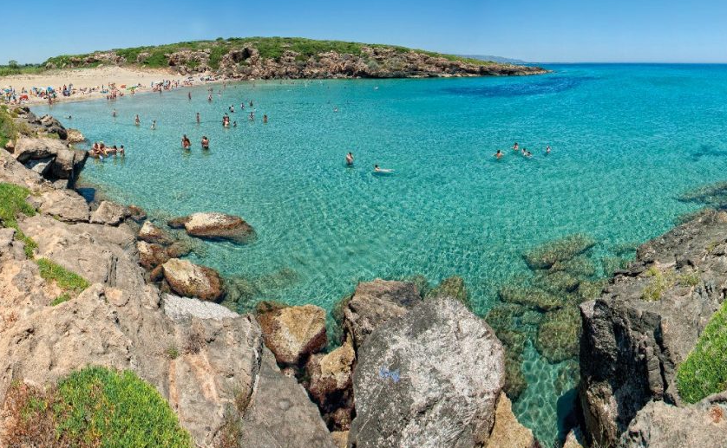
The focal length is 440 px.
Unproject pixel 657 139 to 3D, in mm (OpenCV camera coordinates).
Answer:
(28514, -8191, 45553)

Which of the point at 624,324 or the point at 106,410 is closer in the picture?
the point at 106,410

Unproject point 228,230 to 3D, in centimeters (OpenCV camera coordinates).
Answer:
(-720, 37, 2262)

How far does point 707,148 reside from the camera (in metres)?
41.5

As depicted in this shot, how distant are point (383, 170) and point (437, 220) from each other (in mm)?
10456

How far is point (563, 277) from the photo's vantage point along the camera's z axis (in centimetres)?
1910

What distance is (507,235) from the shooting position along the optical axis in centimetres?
2342

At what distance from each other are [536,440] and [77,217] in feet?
61.2

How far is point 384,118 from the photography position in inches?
2339

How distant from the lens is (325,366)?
1367cm

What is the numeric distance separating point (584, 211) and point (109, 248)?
24683mm

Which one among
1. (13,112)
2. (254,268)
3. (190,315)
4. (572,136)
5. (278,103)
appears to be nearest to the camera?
(190,315)

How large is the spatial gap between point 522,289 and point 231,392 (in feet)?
42.5

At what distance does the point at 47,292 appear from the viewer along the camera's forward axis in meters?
10.1

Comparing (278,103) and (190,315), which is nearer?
(190,315)

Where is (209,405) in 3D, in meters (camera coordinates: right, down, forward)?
(-3.15, 3.70, 8.58)

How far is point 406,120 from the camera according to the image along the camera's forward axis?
58184mm

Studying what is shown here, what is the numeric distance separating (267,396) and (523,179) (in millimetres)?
27900

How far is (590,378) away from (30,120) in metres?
44.9

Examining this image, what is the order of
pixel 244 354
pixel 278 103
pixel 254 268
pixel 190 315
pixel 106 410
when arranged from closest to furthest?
pixel 106 410 → pixel 244 354 → pixel 190 315 → pixel 254 268 → pixel 278 103

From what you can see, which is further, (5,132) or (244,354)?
(5,132)

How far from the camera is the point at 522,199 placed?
28.8 m

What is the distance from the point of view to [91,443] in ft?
20.5
